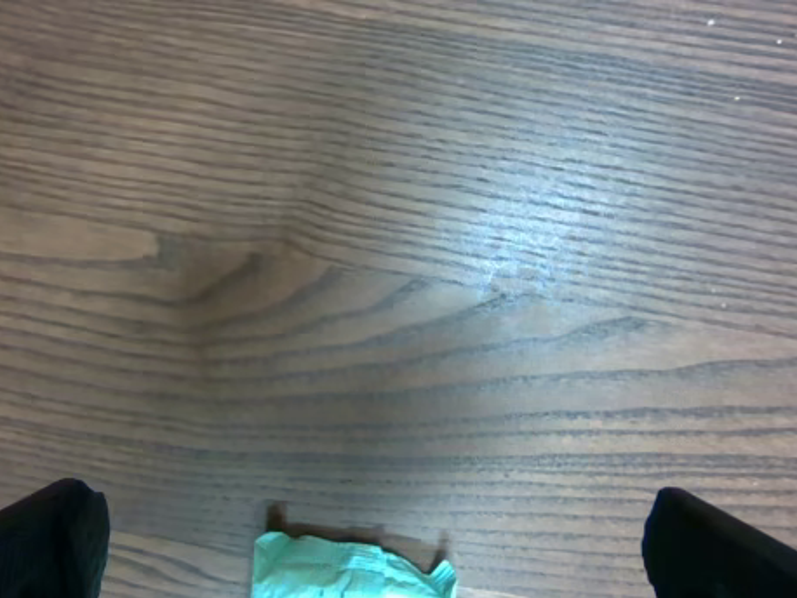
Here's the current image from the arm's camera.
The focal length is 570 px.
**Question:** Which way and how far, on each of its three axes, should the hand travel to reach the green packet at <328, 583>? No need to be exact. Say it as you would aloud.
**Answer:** one centimetre left, eleven centimetres down, seven centimetres forward

